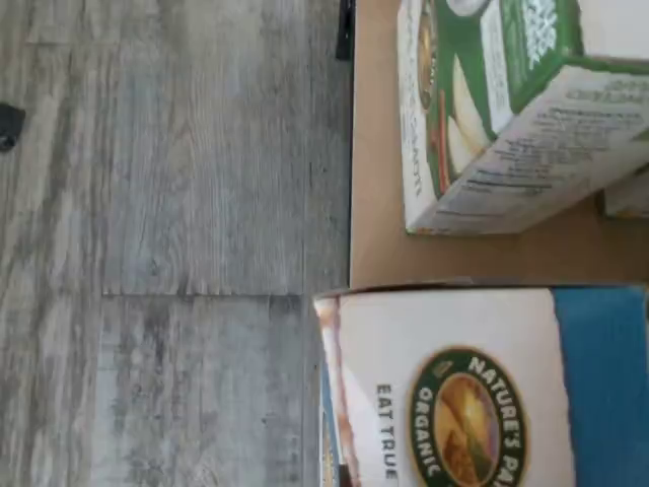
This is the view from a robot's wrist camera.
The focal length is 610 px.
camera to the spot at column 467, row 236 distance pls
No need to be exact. Approx. 337 millimeters.
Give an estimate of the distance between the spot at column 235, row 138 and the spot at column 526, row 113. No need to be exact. Approx. 290 millimeters.
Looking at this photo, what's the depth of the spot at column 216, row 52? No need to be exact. Approx. 438 millimeters.
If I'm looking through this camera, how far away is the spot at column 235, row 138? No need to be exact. Approx. 427 millimeters.
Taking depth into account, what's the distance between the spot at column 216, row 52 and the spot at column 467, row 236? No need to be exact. Approx. 231 millimeters.
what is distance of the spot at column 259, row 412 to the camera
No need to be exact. Approx. 394 millimeters.
